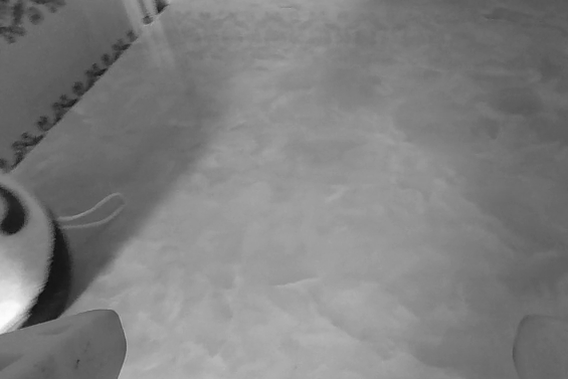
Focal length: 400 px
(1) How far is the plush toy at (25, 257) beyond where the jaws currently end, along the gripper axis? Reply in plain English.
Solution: Around 54mm to go.
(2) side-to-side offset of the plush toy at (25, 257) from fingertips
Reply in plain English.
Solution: 113mm to the left, approximately.
